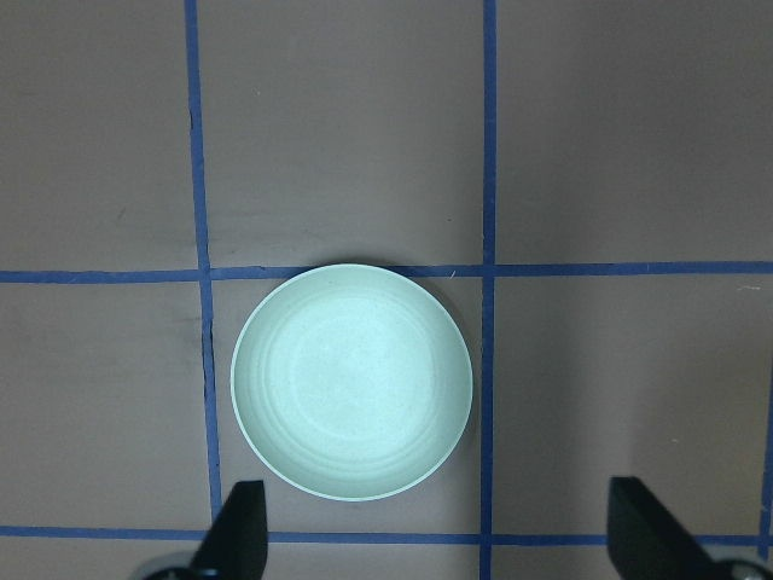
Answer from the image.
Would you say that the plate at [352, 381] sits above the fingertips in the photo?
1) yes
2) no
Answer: 1
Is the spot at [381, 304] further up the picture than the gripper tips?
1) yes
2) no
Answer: 1
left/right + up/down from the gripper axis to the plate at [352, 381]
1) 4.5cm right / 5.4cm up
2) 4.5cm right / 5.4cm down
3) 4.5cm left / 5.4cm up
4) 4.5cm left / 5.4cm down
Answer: 4
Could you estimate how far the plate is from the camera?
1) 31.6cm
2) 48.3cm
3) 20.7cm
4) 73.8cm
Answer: 2
